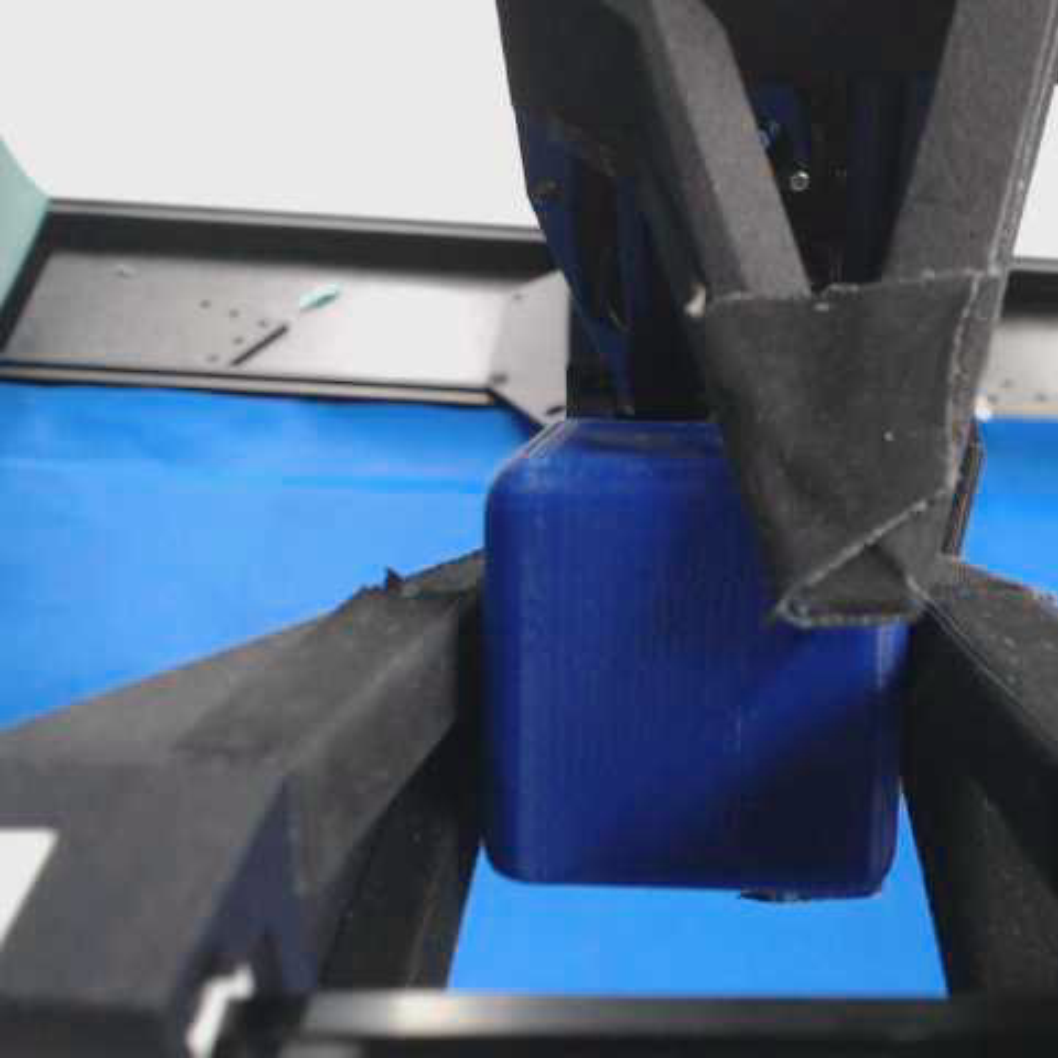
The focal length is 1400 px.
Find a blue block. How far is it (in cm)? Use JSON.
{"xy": [684, 739], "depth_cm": 13.3}
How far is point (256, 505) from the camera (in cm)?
63.5
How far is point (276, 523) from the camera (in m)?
0.627
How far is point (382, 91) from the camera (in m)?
1.007
